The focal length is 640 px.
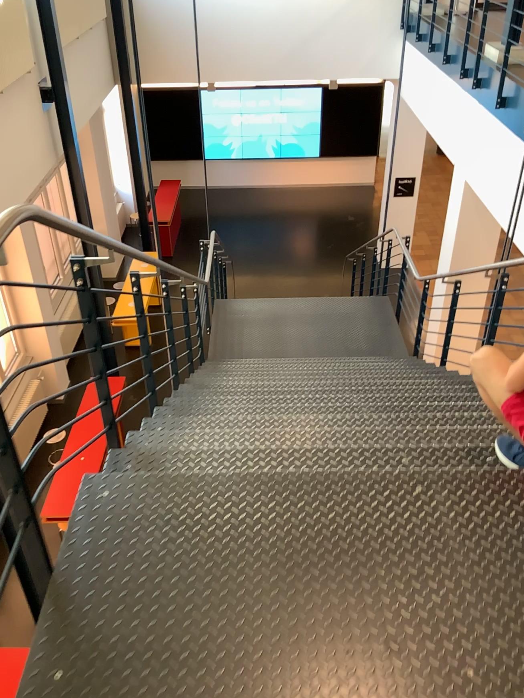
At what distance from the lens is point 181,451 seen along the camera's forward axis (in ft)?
7.74

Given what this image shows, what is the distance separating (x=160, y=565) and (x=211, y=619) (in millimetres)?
222

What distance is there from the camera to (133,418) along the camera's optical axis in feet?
10.3

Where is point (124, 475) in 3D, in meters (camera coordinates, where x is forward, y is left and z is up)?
(2.08, 0.45, -0.41)

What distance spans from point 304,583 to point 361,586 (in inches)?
6.0

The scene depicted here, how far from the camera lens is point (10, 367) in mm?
1845

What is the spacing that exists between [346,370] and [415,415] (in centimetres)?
179

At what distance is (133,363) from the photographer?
331 cm

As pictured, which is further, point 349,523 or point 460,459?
point 460,459

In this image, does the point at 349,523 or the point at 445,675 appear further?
the point at 349,523

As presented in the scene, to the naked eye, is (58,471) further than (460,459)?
No

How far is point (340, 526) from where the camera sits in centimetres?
189

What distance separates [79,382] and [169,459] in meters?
0.51

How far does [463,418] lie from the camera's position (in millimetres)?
3051

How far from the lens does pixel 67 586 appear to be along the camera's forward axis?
1728 millimetres

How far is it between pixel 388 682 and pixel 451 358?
359 cm

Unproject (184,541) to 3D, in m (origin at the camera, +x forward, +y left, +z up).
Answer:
(1.85, 0.22, -0.56)

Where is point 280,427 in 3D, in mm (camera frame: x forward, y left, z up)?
(2885, -84, -353)

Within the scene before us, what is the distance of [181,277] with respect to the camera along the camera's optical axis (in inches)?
149

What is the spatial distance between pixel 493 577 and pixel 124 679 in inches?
39.1

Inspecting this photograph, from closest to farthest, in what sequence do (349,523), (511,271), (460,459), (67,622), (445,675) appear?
(445,675) < (67,622) < (349,523) < (460,459) < (511,271)

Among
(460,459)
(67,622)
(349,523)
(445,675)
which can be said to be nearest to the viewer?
(445,675)

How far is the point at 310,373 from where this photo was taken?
4.81 meters
